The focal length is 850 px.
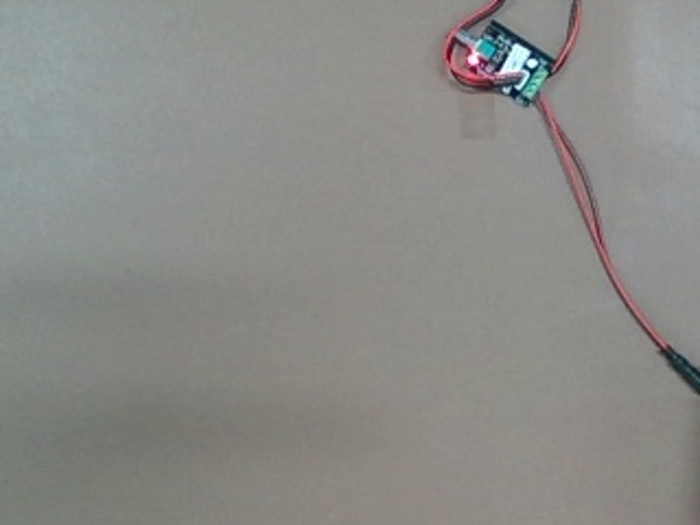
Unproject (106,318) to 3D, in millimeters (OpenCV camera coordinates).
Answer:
(-159, 38, 594)

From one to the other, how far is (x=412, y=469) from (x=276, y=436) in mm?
95

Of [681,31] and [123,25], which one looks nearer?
[681,31]

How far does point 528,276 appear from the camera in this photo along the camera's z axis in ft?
1.83

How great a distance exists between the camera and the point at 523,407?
56.8 cm

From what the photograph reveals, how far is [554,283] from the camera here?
557mm

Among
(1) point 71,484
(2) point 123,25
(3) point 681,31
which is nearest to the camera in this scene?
(3) point 681,31

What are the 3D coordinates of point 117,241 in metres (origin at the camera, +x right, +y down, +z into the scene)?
(-0.150, -0.013, 0.588)

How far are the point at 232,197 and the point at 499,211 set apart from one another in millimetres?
175

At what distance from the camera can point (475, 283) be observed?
1.848 feet

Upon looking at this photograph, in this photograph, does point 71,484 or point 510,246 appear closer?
point 510,246

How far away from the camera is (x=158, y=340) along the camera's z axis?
59.2 centimetres

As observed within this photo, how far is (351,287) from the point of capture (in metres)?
0.57

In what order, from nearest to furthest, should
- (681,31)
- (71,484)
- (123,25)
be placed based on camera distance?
(681,31), (123,25), (71,484)

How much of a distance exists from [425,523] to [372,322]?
0.15m

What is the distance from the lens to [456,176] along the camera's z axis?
0.56m

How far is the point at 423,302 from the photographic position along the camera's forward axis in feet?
1.87

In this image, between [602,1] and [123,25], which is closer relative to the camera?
[602,1]

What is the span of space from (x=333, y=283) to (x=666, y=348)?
22.9cm

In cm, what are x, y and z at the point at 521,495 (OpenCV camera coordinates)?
(11.9, 16.3, 57.5)

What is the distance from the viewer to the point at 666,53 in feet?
1.75

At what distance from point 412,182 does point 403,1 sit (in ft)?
0.38

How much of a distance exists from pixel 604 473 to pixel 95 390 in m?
0.35
